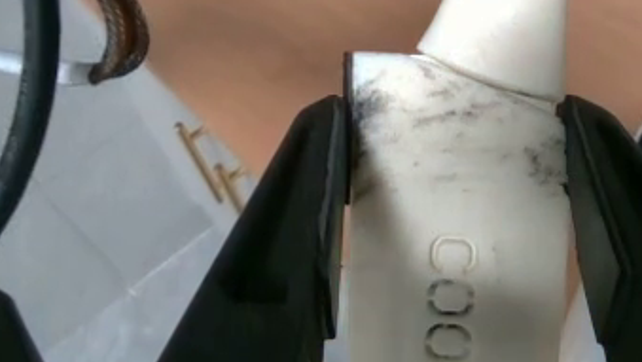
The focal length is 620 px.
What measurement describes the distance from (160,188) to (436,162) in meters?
1.176

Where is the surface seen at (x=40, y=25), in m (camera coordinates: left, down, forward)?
(0.063, -0.036, 0.150)

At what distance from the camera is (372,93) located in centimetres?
15.3

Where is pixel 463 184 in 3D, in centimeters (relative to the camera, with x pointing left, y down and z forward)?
(-3.4, 0.1, 14.5)

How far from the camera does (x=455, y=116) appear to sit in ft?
0.489

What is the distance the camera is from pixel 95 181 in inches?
46.46

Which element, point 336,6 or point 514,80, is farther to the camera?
point 336,6

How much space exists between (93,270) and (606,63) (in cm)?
107.9

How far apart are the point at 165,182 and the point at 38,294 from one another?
1.002 ft

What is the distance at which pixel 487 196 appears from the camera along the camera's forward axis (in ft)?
0.467

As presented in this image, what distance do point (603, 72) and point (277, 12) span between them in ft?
1.118

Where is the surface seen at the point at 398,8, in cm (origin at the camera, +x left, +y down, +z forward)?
(-8.1, -17.9, 63.2)

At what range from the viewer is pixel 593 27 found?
0.559m

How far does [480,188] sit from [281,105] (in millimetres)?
448

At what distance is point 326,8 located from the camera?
25.81 inches

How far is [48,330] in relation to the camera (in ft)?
4.397

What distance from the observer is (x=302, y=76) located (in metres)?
0.599

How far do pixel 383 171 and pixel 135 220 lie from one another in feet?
3.939

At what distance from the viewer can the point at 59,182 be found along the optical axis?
3.751 feet
